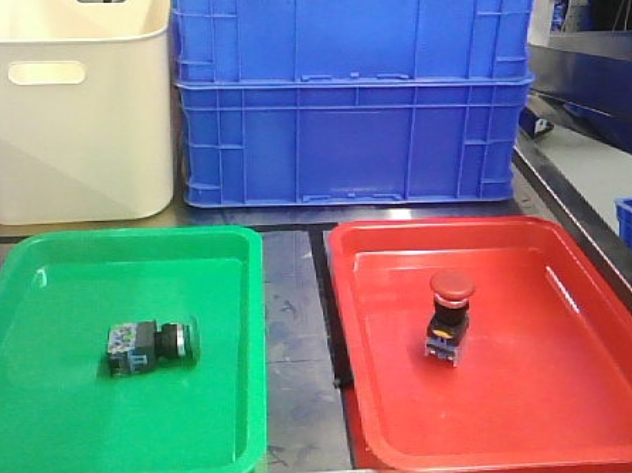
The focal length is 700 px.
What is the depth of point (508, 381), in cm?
60.8
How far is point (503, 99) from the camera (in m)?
0.827
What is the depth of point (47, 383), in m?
0.606
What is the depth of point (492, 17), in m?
0.787
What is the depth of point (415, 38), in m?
0.789
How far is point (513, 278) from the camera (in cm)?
74.3
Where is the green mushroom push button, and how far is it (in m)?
(131, 346), 0.607 m
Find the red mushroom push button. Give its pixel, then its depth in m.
(451, 289), 0.597 m
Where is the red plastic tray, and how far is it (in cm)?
(549, 370), 61.7 cm
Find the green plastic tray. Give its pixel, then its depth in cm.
(30, 390), 59.3 cm
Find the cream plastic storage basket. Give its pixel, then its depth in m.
(60, 91), 0.750 m
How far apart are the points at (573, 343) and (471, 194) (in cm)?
26.3
